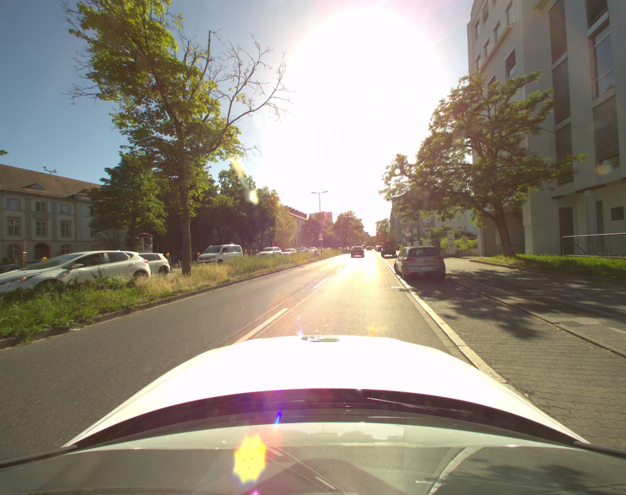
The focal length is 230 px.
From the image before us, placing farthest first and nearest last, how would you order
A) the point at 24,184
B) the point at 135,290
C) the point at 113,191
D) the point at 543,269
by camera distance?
the point at 24,184
the point at 113,191
the point at 543,269
the point at 135,290

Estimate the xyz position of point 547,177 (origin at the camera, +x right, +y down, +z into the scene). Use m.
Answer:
(10.63, -3.13, 10.83)

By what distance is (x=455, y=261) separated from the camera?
17551mm

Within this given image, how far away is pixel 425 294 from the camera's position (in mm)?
7295

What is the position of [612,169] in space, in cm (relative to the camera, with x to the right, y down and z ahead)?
(1374, -353, 1091)

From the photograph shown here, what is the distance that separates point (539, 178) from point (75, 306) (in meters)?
18.2

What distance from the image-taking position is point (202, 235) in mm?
38484

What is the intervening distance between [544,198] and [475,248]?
30.9 ft

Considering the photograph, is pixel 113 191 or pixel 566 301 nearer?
pixel 566 301

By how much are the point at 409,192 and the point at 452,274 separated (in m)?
6.40

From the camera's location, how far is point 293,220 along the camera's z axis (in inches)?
3011

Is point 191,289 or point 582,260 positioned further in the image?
point 582,260

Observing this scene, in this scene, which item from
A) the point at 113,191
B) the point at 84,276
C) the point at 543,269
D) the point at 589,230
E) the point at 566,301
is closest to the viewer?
the point at 566,301

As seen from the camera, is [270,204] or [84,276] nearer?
[84,276]

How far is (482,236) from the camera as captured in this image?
2126 cm

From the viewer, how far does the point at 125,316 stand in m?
5.56

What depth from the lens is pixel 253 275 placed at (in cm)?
1198

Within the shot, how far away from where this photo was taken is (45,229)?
42209 millimetres

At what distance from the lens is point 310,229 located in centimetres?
7521

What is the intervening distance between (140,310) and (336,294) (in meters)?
5.39

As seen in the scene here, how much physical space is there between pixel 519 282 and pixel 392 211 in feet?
28.5

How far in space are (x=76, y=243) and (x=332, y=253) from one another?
50438 millimetres

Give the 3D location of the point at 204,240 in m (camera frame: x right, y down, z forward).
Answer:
(-19.41, -1.03, 40.28)
